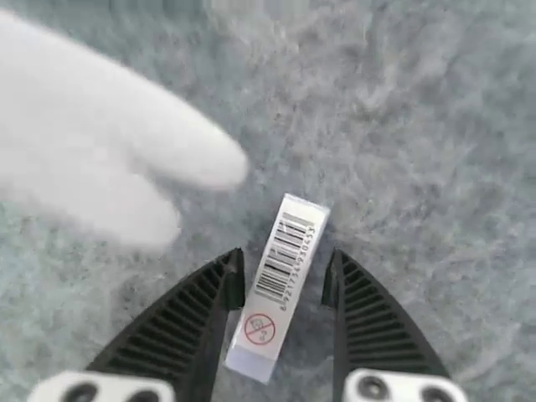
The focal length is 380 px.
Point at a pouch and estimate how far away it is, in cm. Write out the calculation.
Location: (100, 159)
Opposite edges: (61, 221), (133, 71)
Apparent size = sqrt((133 - 61)^2 + (221 - 71)^2) = 166 px
Actual size: about 6.4 cm
Depth = focal length * actual size / apparent size = 380 * 6.4 / 166 = 14.7 cm
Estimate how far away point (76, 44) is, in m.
0.150
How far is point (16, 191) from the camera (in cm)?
14.7
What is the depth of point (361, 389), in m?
0.073
